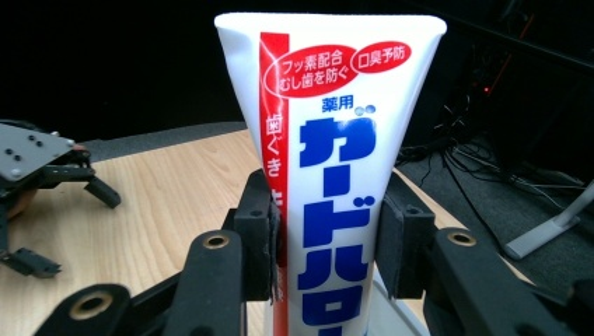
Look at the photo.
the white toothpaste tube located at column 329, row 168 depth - 0.08 m
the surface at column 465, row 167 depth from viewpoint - 1.71 m
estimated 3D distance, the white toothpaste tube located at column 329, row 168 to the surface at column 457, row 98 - 1.78 m
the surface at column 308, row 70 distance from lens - 0.07 m
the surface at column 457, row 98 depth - 1.60 m
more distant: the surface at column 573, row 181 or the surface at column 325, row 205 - The surface at column 573, row 181
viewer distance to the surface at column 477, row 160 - 1.76 m
